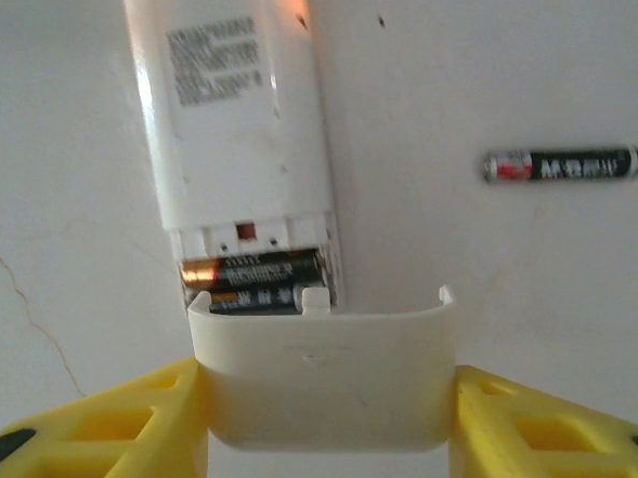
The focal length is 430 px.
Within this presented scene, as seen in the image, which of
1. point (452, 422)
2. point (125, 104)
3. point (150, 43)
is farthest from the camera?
point (125, 104)

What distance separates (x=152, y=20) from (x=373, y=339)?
10.8 cm

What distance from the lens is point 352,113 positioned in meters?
0.14

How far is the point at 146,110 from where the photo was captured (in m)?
0.13

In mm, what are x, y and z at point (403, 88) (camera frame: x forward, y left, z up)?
(132, -26, 47)

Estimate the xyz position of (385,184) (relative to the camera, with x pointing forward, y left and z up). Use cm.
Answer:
(13.7, -2.1, 1.8)

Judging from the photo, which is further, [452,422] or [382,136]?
[382,136]

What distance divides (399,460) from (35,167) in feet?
0.54

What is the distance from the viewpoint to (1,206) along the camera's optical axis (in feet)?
0.50

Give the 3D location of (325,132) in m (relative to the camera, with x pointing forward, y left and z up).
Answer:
(0.137, -0.002, 0.034)

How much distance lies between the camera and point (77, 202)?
0.490ft

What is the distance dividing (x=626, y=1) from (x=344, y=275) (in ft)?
0.39

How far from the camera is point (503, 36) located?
12.7cm

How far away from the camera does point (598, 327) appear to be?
0.14 meters

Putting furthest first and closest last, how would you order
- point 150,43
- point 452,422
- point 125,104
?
point 125,104, point 150,43, point 452,422

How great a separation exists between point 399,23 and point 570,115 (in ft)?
0.20

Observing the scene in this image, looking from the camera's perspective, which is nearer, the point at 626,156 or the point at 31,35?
the point at 626,156

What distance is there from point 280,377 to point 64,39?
136 millimetres

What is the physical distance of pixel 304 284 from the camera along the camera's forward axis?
0.13 m

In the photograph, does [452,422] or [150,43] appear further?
[150,43]

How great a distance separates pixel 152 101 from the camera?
0.12 meters

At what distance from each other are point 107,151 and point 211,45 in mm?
55

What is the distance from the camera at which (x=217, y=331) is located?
0.268 feet
